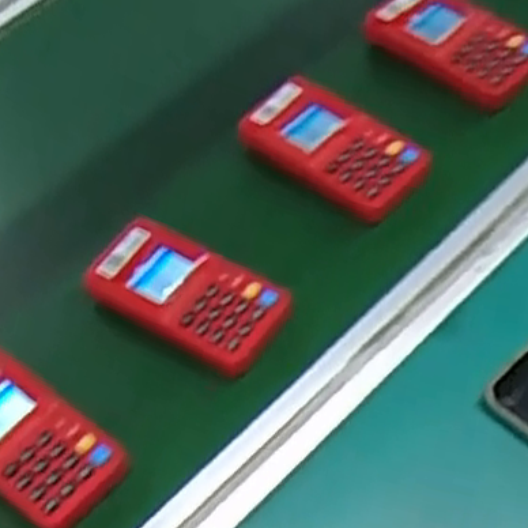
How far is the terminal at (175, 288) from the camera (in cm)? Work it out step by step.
Edges: (107, 246), (271, 340)
Actual size ≈ 11.6 cm
Apparent size = √((271 − 107)² + (340 − 246)²) = 189 px
Focal length ≈ 980 px
Distance = focal length × actual size ÷ apparent size = 980 × 11.6 ÷ 189 = 60.1 cm
